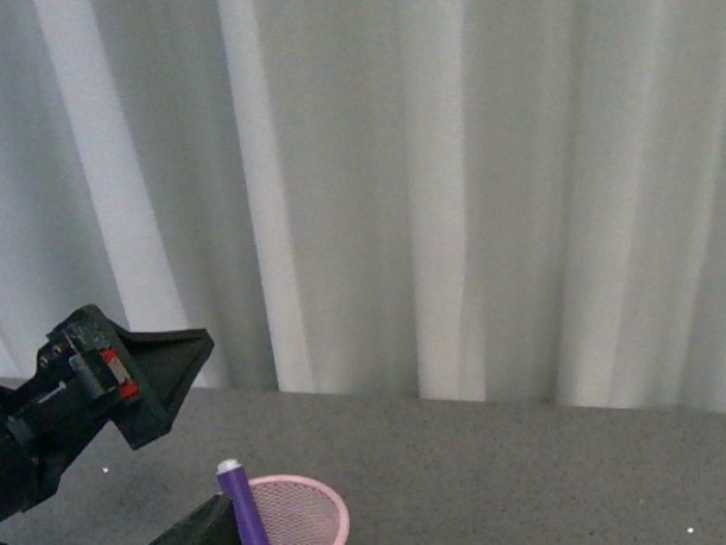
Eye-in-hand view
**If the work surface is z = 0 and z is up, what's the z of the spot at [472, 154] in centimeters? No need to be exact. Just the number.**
24

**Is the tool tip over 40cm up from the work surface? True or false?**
False

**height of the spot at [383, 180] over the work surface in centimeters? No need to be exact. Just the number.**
20

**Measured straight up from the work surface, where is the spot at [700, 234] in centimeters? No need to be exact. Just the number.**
16

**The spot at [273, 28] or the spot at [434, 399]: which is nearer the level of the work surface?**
spot at [434, 399]

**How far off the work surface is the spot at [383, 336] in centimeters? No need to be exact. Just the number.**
4

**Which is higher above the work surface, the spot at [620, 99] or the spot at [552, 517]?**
spot at [620, 99]

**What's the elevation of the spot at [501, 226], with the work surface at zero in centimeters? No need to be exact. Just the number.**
17

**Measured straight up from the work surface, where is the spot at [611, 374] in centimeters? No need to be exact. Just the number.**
3

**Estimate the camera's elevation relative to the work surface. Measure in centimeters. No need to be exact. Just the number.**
35

